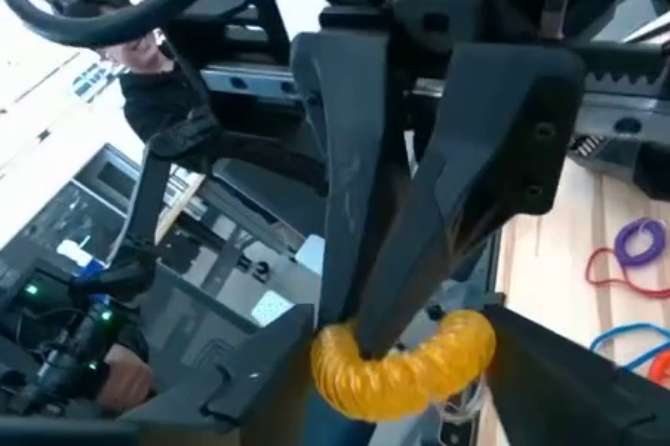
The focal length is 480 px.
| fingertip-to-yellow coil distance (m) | 0.026 |
